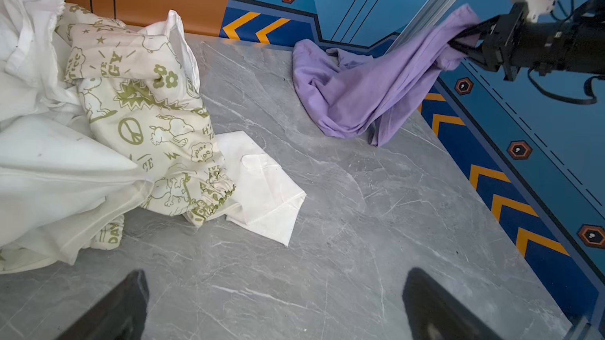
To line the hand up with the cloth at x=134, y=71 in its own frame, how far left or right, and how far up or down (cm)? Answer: 13.8 centimetres left, then 2.3 centimetres up
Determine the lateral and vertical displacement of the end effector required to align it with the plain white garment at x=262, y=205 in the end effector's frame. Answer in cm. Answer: 2.0 centimetres left, then 17.1 centimetres down
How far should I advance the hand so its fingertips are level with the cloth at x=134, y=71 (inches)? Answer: 7.7 inches
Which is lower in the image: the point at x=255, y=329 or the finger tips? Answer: the point at x=255, y=329
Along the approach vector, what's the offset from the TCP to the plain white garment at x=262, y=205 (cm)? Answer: 23.7 centimetres
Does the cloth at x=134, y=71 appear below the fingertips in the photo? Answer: no
